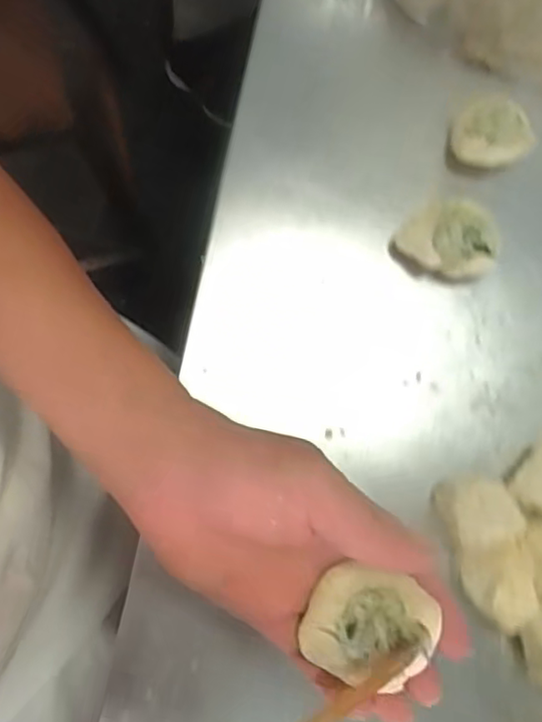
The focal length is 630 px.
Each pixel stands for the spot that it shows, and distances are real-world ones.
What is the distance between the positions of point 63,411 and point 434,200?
288 mm

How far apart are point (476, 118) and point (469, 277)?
0.369 feet

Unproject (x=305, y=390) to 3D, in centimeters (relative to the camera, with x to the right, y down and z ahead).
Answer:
(2.2, 1.8, 43.5)

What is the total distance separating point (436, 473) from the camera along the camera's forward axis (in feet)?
1.40

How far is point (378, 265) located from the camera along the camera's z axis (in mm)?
437

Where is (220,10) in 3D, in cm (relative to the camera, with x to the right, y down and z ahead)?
(-8.8, -62.9, 106.0)

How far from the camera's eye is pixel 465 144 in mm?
441

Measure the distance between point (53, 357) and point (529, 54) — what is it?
0.40m

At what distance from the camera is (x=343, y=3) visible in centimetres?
48.0

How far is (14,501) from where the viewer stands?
0.42 metres

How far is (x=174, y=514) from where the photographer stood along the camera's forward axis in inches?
10.90

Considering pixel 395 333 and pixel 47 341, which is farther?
pixel 395 333

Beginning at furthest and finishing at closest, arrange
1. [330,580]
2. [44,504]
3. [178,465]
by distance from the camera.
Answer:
[44,504] > [330,580] > [178,465]

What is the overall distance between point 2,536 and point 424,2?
48.9cm

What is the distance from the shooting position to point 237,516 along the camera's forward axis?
26.9 centimetres

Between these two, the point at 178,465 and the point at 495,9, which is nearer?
the point at 178,465

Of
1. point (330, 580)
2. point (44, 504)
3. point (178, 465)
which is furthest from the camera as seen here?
point (44, 504)

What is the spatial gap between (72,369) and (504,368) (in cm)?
28.4

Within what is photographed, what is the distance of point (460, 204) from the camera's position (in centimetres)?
43.7

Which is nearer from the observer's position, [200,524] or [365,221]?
[200,524]

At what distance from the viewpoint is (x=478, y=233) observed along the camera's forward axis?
41.7 cm

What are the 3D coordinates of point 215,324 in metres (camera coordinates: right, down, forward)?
(-0.039, -0.026, 0.435)

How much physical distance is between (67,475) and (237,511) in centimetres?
21.9
